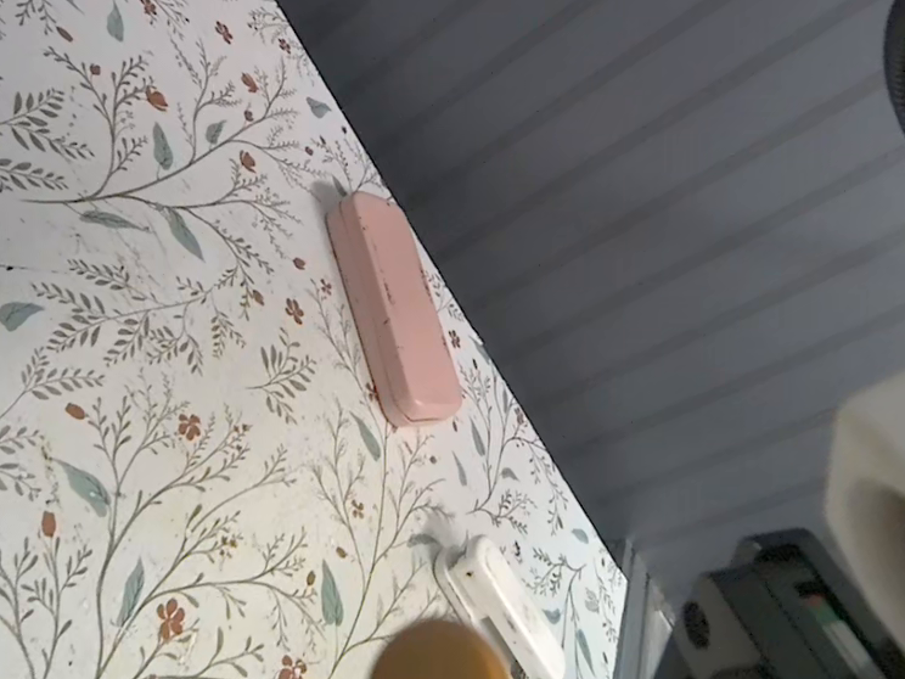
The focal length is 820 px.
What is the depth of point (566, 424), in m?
0.80
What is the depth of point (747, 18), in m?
0.64
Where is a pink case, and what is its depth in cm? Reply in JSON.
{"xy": [375, 246], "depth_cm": 58.6}
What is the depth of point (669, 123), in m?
0.68
